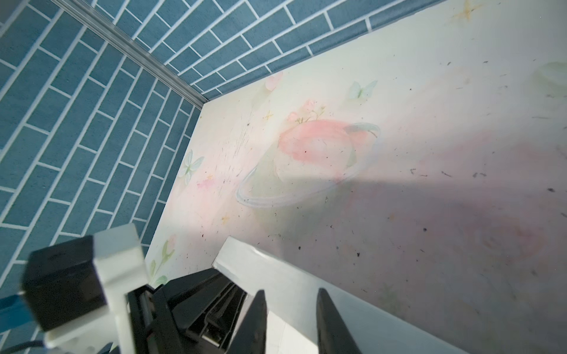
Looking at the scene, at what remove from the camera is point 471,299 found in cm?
17.0

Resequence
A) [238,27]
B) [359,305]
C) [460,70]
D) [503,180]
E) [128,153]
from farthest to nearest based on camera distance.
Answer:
[128,153] → [238,27] → [460,70] → [503,180] → [359,305]

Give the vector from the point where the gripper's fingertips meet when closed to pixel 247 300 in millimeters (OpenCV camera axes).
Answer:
(-39, 54, 98)

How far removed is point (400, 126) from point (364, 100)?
7.3 centimetres

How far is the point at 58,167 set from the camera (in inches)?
17.76

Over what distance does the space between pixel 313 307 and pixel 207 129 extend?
574mm

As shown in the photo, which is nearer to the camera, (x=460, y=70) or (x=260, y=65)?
(x=460, y=70)

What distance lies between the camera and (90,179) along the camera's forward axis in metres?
0.493

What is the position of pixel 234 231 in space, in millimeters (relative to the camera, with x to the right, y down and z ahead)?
(-101, 81, 369)

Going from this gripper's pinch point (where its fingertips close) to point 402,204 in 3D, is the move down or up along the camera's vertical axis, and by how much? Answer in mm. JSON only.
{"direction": "up", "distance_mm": 30}

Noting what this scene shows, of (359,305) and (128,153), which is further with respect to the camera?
(128,153)

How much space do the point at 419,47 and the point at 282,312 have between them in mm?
357

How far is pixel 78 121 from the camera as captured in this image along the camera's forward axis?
47.6cm

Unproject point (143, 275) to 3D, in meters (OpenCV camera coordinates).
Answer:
(-0.087, 0.050, 0.119)

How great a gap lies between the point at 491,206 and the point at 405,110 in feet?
0.453

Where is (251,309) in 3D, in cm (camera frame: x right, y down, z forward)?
(-1.5, 4.6, 8.0)

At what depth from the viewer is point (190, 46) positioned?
51.1 centimetres

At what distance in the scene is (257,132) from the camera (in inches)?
17.17

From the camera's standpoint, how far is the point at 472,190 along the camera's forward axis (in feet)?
0.642

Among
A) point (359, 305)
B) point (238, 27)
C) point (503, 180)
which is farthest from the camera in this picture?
point (238, 27)

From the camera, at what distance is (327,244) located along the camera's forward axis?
0.260 m

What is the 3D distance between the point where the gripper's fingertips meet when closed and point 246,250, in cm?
7.2

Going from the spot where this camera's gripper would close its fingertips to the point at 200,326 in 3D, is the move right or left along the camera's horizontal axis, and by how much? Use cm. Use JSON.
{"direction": "left", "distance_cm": 6.7}

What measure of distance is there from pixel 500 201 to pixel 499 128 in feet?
0.240

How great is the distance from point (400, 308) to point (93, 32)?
0.812 m

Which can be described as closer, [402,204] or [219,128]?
[402,204]

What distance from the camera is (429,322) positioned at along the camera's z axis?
18.1cm
